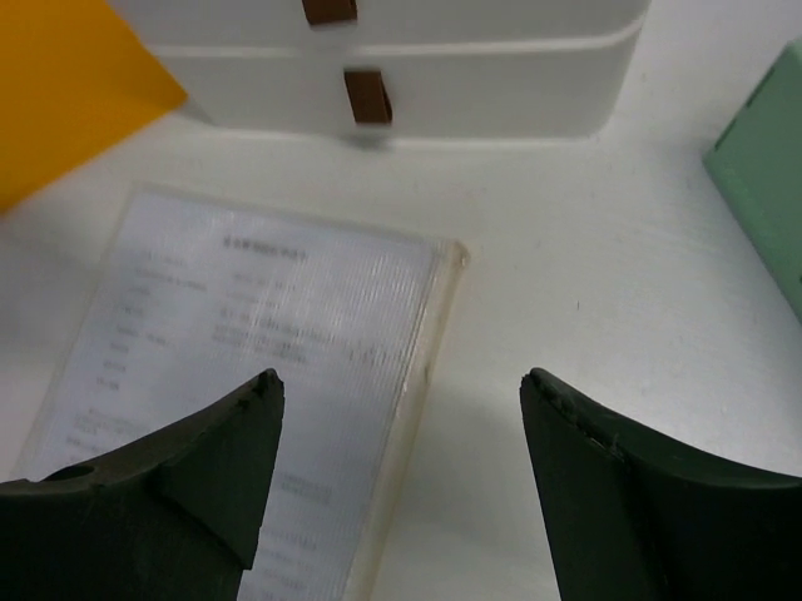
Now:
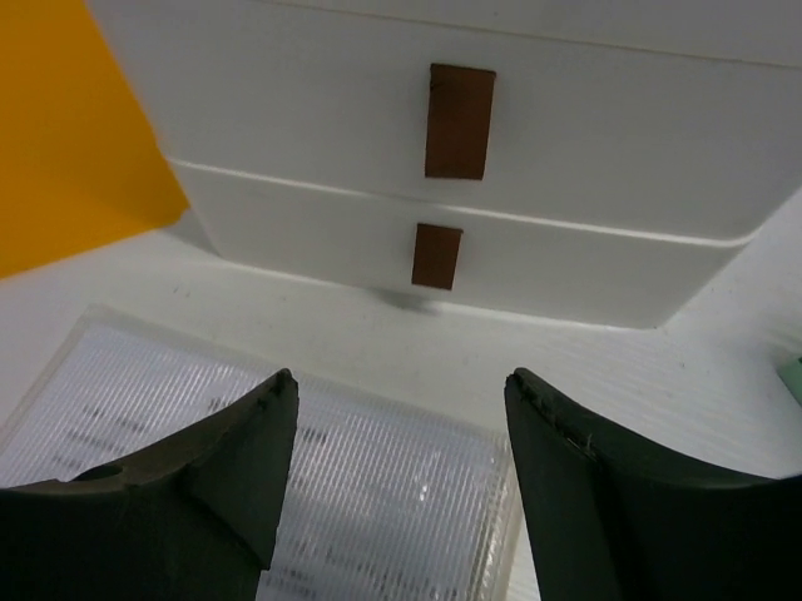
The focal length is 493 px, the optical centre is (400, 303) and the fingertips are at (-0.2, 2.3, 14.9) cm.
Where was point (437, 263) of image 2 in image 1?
[368, 102]
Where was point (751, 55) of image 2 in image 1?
out of view
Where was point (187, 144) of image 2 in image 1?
[150, 30]
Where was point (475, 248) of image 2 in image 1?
[399, 85]
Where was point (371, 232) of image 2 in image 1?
[312, 84]
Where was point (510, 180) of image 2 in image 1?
[389, 16]
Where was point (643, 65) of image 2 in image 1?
out of view
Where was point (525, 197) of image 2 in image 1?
[410, 29]
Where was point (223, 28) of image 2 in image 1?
out of view
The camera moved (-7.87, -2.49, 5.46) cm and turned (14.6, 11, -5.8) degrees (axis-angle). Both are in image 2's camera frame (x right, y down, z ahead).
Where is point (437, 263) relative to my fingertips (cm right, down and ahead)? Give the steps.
Same point in image 1: (368, 102)
Lens distortion: small
Without the rotation = (368, 102) rotated by (-14.6, -11, 5.8) degrees = (290, 227)
Disparity in x = 290 − 437 = -147 px
Pixels from centre = 290 − 400 = -110 px
Depth = (focal length × move right − pixels from centre × move ahead) ÷ disparity = (493 × (-7.87) − (-110) × 5.46) ÷ (-147) = (-3879.91 − (-600.6)) ÷ (-147) = -3279.31 ÷ (-147) = 22.3 cm
Right of the camera = (x − centre x) × depth ÷ focal length = (437 − 400) × 22.3 ÷ 493 = 1.7 cm
Down from the camera = (y − centre y) × depth ÷ focal length = (263 − 303) × 22.3 ÷ 493 = -1.8 cm
Offset = (right, down, depth) − fingertips = (1.7, -1.8, 22.3) − (-0.2, 2.3, 14.9) = (1.9, -4.1, 7.4) cm
Between the fingers? no
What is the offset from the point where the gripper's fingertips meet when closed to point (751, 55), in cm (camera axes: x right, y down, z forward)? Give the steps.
Same point in image 1: out of view, so can't triangulate
Estimated depth ≈ 13.0 cm
Right of the camera ≈ 9.4 cm
Down from the camera ≈ -6.7 cm
Offset = (right, down, depth) − fingertips = (9.4, -6.7, 13.0) − (-0.2, 2.3, 14.9) = (9.6, -9.0, -1.9) cm
Between the fingers? no
